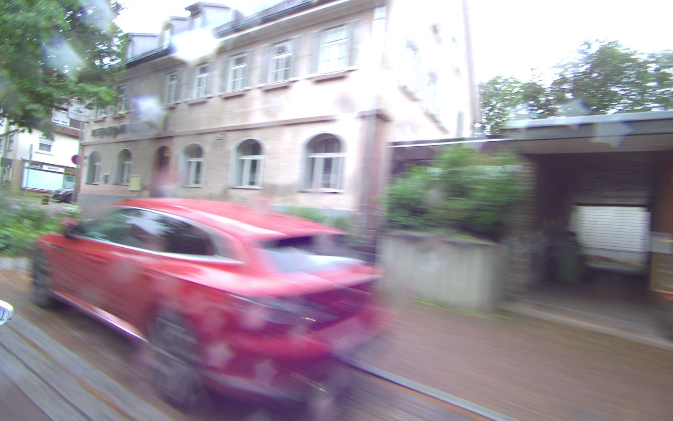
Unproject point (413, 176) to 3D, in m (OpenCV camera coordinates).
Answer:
(1.79, -0.98, 8.23)

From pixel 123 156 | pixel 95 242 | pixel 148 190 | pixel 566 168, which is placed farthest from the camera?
pixel 123 156

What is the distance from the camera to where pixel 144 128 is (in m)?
16.0

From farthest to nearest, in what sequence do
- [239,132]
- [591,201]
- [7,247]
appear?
1. [591,201]
2. [239,132]
3. [7,247]

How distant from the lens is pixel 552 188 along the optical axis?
31.6ft

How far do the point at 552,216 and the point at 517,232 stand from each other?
325 cm

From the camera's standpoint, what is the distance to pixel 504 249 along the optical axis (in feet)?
22.7

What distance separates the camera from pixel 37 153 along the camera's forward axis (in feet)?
92.6

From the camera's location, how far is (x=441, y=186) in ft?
24.2

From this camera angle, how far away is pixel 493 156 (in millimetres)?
7074

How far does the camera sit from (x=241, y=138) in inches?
491

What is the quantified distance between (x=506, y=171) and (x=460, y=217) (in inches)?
52.2

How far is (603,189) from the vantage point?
420 inches

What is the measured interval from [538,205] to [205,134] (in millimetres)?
11675

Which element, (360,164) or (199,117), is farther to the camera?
(199,117)

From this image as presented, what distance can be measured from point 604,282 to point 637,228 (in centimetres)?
723

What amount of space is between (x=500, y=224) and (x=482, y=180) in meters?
1.14

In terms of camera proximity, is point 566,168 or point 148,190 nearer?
point 566,168

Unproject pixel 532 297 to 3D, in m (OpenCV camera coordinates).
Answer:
(4.21, 1.61, 7.50)

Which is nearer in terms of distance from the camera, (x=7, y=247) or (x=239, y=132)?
(x=7, y=247)

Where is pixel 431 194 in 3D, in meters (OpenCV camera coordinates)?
(2.02, -0.54, 7.52)

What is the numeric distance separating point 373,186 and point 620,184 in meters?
6.86

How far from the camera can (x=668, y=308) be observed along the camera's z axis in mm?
5722
